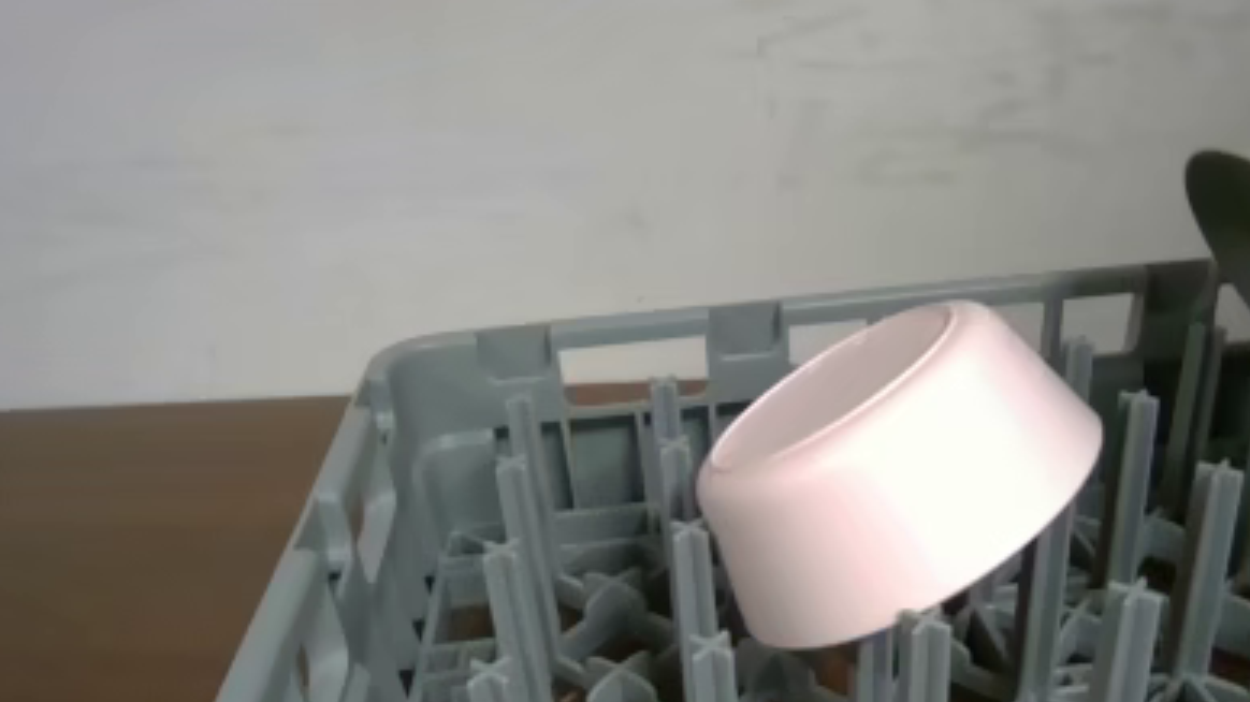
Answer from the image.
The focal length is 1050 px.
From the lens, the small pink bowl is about 10.3 inches away.
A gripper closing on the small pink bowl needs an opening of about 4.1 inches.
